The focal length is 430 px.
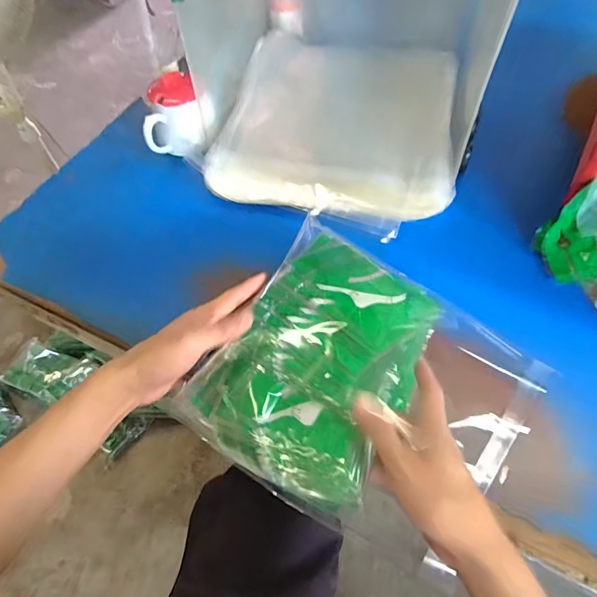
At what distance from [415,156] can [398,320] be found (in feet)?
0.972

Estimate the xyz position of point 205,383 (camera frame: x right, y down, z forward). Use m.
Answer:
(-0.091, 0.083, 0.417)

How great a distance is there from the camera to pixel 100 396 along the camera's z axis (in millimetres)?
367

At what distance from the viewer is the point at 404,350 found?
42.8 centimetres

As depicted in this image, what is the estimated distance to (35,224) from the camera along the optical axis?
22.67 inches

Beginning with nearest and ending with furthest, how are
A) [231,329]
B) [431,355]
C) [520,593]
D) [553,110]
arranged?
[520,593], [231,329], [431,355], [553,110]

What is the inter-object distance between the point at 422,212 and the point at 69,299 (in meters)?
0.479

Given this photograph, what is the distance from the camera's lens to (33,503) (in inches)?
13.49

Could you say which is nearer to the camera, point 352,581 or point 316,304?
point 316,304

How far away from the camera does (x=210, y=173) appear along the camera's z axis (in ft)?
1.960

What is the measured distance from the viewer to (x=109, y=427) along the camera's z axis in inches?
14.92

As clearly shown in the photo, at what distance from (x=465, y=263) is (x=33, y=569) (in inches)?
45.93

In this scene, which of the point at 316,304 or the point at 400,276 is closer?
the point at 316,304

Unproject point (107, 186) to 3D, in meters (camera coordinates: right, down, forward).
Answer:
(-0.276, -0.161, 0.612)

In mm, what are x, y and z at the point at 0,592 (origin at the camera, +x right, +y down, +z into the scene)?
(-684, 674, 961)

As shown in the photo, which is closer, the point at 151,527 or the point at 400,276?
the point at 400,276

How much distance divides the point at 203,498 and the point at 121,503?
730mm

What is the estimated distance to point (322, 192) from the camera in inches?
22.74

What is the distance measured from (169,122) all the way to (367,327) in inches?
17.04

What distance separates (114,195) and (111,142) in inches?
4.59

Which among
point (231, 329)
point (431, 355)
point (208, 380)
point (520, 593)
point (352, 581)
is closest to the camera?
point (520, 593)

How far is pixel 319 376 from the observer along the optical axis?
0.384 meters

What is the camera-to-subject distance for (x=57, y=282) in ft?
1.848
